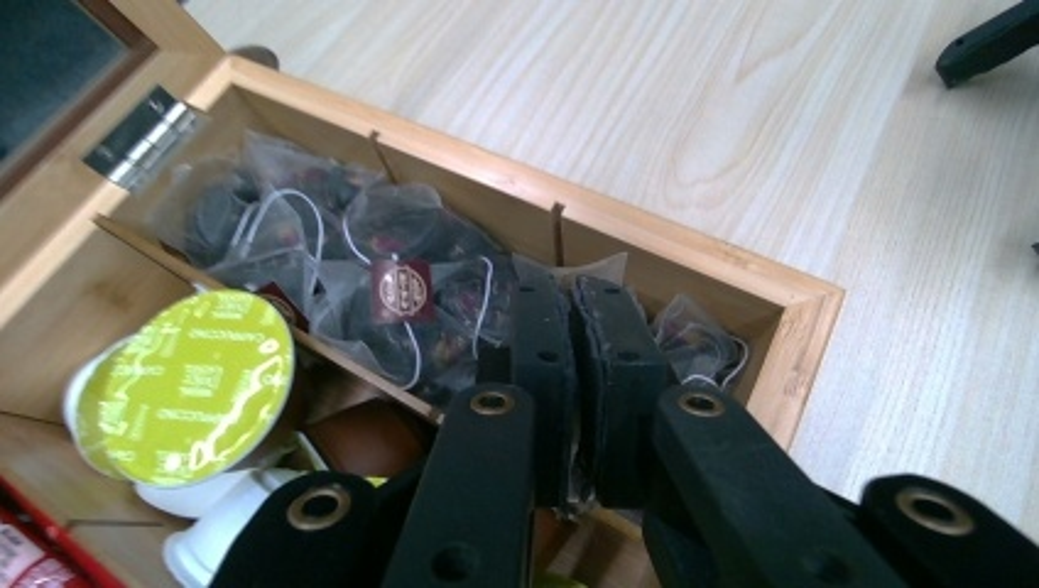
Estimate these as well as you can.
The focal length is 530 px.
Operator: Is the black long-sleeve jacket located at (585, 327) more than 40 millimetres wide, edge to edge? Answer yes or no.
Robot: I don't see any black long-sleeve jacket in this image.
Operator: the green-lidded capsule located at (185, 383) broader than 30 millimetres
Answer yes or no.
Robot: Yes
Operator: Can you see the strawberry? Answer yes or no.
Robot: No
